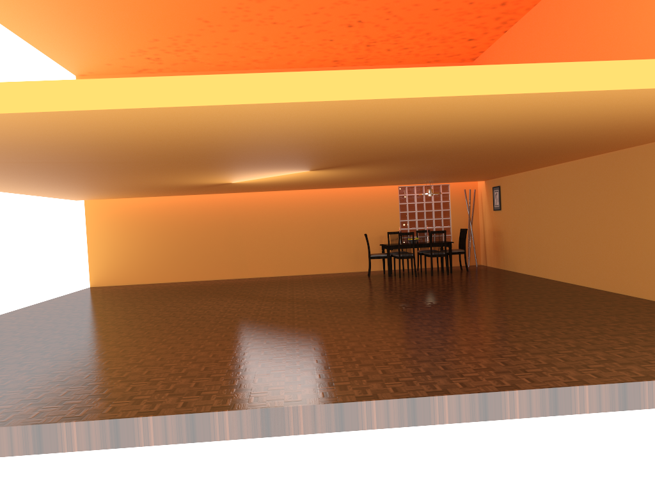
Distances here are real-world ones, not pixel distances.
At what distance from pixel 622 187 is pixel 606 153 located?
538mm

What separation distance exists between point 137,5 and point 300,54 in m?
3.39

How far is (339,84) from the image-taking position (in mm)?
3179

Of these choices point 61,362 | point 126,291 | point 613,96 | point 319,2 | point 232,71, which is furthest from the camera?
point 232,71

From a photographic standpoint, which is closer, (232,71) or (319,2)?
(319,2)

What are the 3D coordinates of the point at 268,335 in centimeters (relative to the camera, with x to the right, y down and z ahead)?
(-56, 85, 537)

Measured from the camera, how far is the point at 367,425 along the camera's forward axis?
326cm

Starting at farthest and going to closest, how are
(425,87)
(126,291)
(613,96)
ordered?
1. (126,291)
2. (613,96)
3. (425,87)

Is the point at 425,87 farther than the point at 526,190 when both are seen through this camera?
No

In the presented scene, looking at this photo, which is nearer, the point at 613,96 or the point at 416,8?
the point at 613,96

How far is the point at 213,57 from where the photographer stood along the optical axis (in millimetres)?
10438

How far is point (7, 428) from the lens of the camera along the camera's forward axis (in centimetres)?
313

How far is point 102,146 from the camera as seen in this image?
14.3ft

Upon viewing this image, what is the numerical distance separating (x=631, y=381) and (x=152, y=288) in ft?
28.8

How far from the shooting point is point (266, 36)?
9.43 metres

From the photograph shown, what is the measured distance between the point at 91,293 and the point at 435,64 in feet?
26.3

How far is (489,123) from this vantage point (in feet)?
14.0

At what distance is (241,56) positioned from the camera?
1049cm

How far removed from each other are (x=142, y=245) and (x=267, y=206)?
8.55 feet

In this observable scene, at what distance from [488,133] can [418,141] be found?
61 centimetres

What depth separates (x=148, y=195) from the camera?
34.7 feet

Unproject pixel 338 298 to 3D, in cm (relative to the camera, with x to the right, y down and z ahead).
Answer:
(15, 72, 769)

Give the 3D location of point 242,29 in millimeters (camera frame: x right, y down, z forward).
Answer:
(-1361, -3451, 9041)
